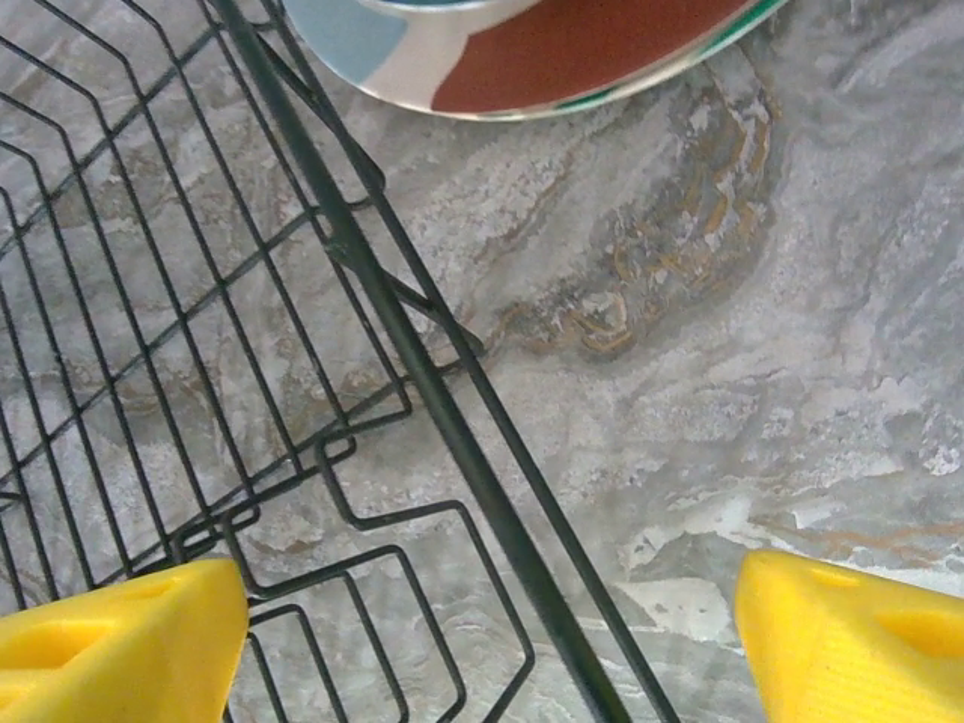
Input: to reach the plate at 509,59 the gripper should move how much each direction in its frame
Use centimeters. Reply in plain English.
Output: 0.9 cm right, 8.1 cm up and 16.3 cm forward, relative to the hand.
